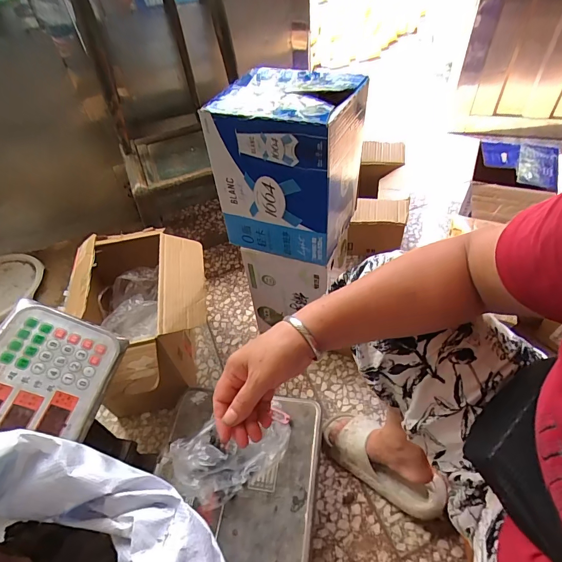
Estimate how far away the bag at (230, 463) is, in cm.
66.4
